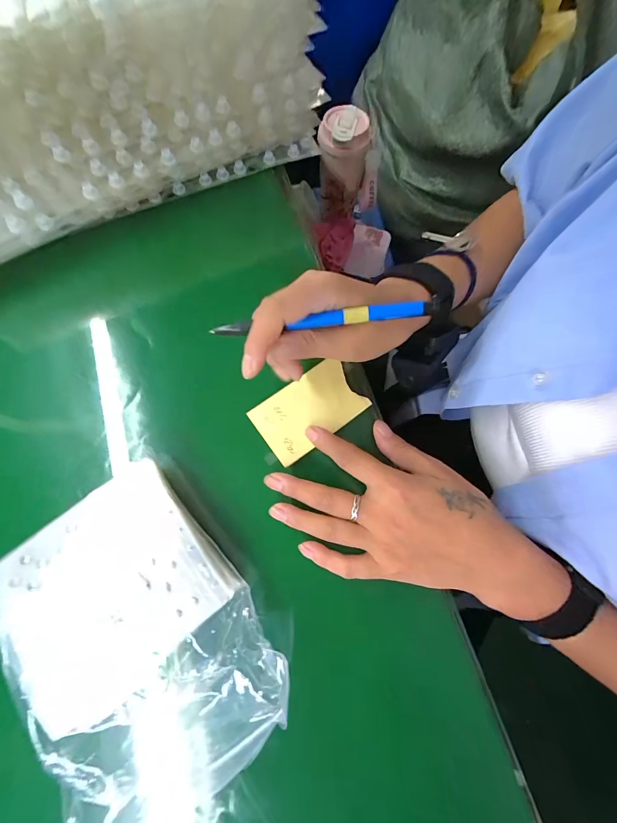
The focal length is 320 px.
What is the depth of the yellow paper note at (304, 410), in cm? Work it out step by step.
Edge pixels: (264, 441), (347, 381)
Physical size: about 8.4 cm
Apparent size = sqrt((347 - 264)^2 + (441 - 381)^2) = 102 px
Distance = focal length * physical size / apparent size = 320 * 8.4 / 102 = 26.4 cm
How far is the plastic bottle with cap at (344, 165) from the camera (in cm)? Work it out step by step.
Edge pixels: (344, 104), (344, 212)
Physical size: about 20.1 cm
Apparent size = 212 - 104 = 108 px
Distance = focal length * physical size / apparent size = 320 * 20.1 / 108 = 59.6 cm
